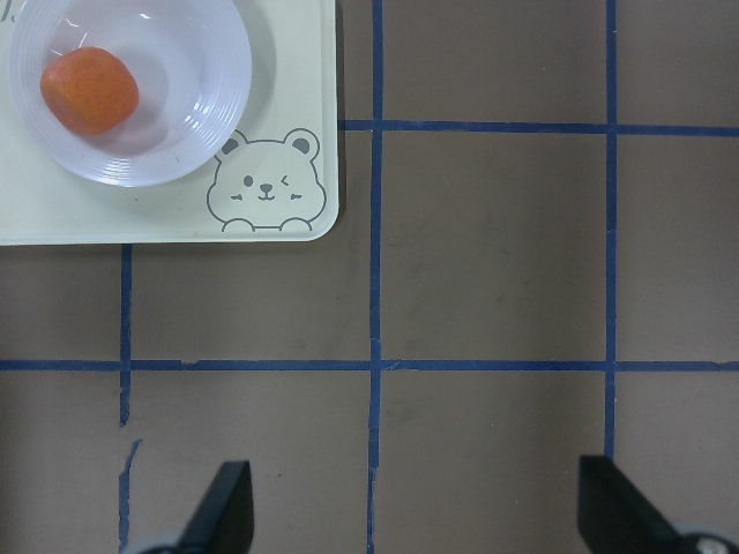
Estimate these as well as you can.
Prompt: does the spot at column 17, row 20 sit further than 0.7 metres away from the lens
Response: nope

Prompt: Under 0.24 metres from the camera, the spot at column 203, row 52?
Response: nope

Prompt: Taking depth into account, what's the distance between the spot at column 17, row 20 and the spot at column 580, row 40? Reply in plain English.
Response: Roughly 0.555 metres.

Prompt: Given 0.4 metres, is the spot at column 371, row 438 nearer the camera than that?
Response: nope

